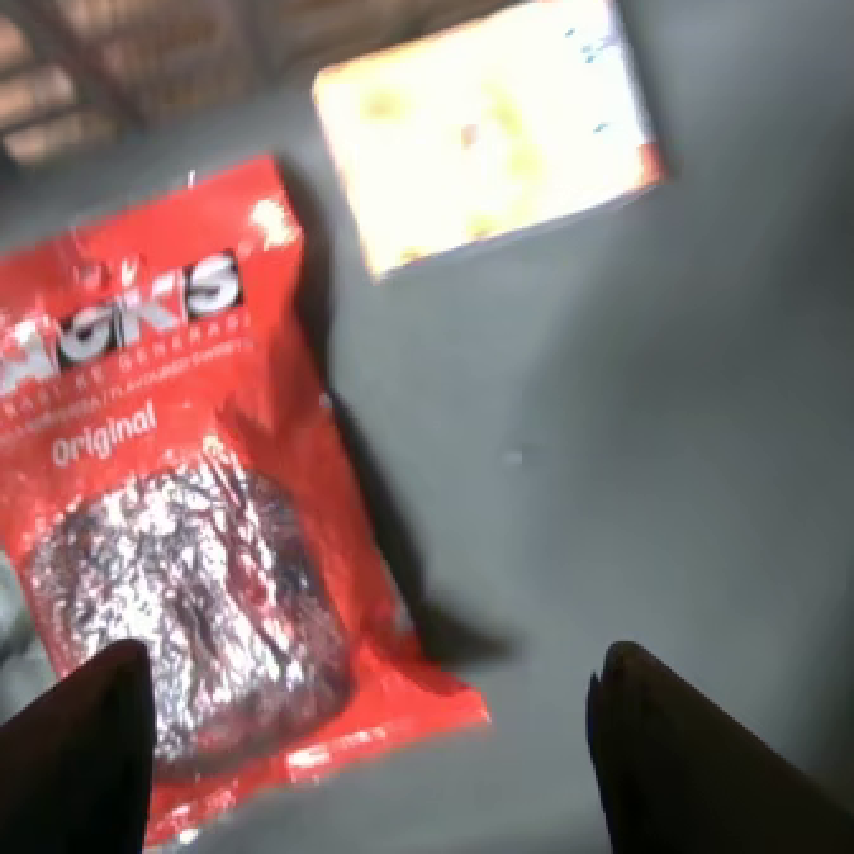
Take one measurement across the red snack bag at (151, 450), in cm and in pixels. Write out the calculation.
True size ≈ 14.4 cm
Endpoints: (68, 233), (279, 782)
Size in pixels = √((279 - 68)² + (782 - 233)²) = 588 px
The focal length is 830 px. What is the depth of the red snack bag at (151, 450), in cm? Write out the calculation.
Depth = focal length × true size / size in pixels = 830 × 14.4 / 588 = 20.3 cm
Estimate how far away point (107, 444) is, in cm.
20.1
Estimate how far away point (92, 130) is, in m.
0.209
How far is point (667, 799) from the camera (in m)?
0.072
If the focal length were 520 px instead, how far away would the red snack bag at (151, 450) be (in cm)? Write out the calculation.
Depth = focal length × true size / size in pixels = 520 × 14.4 / 588 = 12.7 cm
